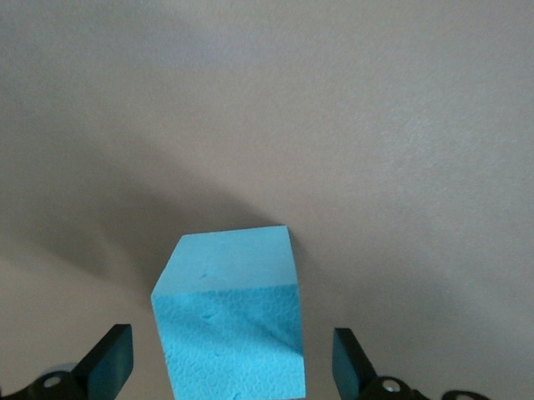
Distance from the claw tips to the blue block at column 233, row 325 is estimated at 33 mm.
